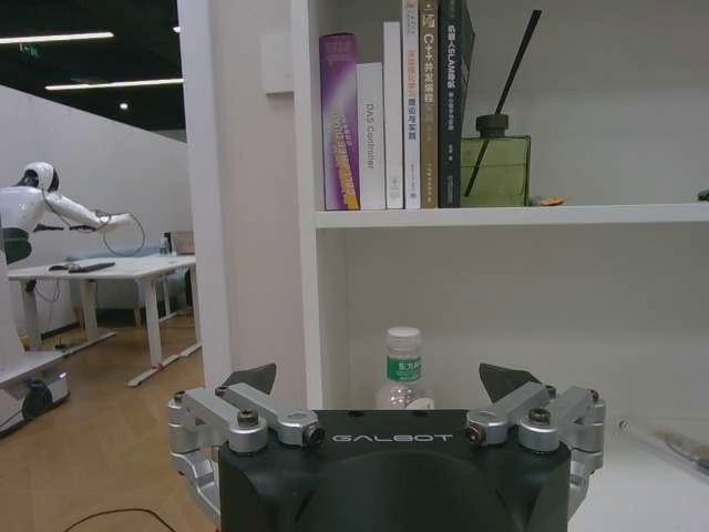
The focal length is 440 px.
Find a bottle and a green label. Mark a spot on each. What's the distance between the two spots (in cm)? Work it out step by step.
Bottle: pixel (402, 392), depth ≈ 50.5 cm
Green label: pixel (400, 370), depth ≈ 50.3 cm
Difference across the image ≈ 2.6 cm
Depth difference = 50.5 - 50.3 = 0.2 cm
Distance = √(difference across the image² + depth difference²) = √(2.6² + 0.2²) = 2.6 cm
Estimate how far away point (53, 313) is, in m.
3.900
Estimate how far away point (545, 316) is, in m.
0.695
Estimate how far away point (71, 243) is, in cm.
409.7
